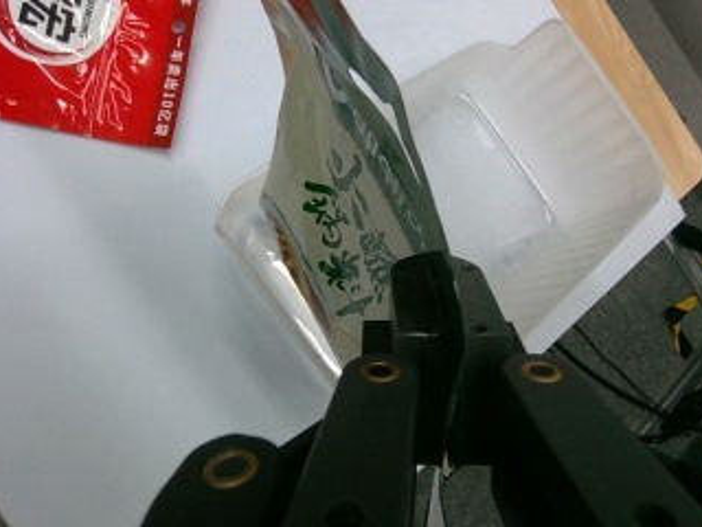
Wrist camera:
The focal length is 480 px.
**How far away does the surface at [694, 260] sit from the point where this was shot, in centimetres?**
around 119.1 cm

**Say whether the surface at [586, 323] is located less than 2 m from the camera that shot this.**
yes

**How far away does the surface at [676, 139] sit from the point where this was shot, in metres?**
around 0.435 m

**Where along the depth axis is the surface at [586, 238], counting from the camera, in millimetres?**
around 315 mm

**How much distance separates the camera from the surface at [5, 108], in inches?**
around 10.5 in

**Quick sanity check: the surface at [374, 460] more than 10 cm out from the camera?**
no

